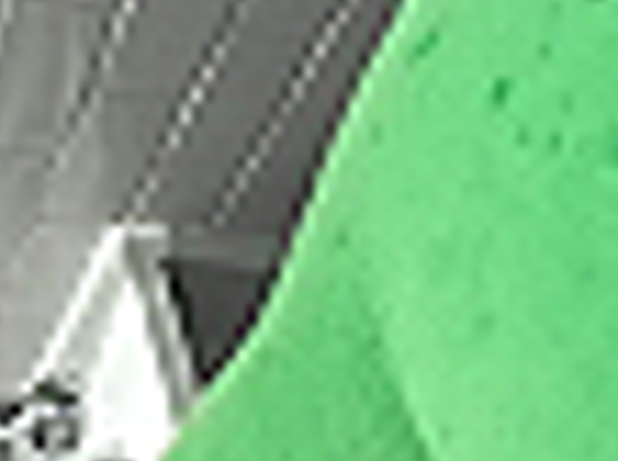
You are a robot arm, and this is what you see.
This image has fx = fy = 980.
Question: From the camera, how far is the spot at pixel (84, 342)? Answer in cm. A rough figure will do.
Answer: 95 centimeters

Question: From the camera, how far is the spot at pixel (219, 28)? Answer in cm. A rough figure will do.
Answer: 74 centimeters

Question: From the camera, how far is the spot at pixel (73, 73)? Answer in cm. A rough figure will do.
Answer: 74 centimeters

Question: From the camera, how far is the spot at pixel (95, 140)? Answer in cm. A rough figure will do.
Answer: 80 centimeters

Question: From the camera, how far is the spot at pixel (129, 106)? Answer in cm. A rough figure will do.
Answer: 78 centimeters

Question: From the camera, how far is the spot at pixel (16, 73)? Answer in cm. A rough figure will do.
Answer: 73 centimeters

